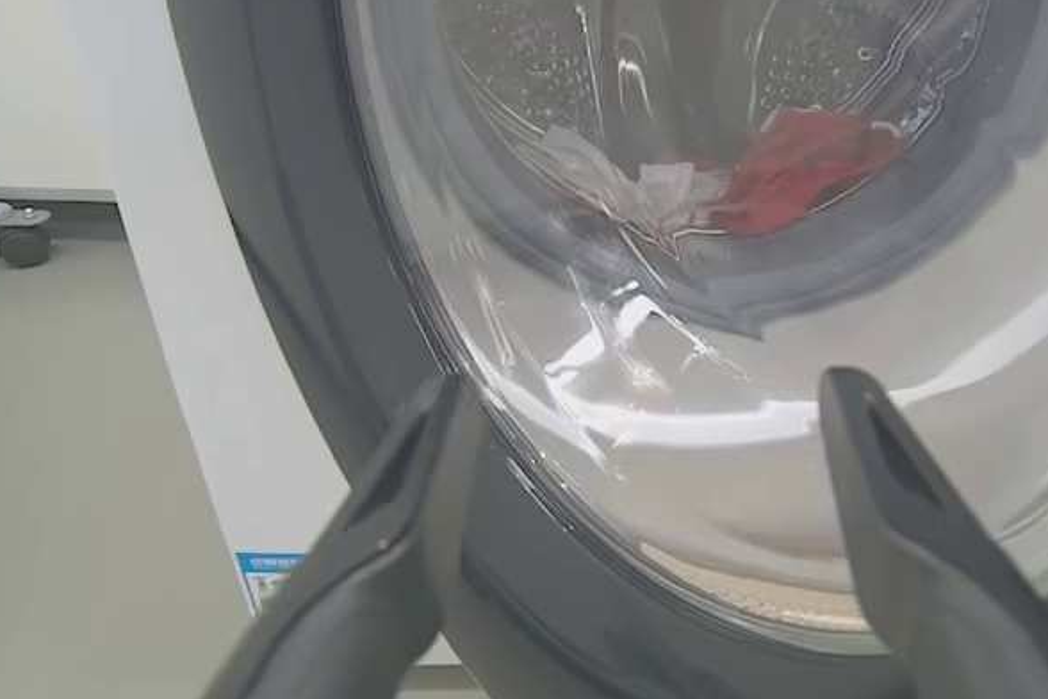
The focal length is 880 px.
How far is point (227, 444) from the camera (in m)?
0.456
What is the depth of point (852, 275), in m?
0.435
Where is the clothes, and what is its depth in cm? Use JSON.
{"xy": [804, 164], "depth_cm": 44.0}
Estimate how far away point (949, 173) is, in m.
0.425
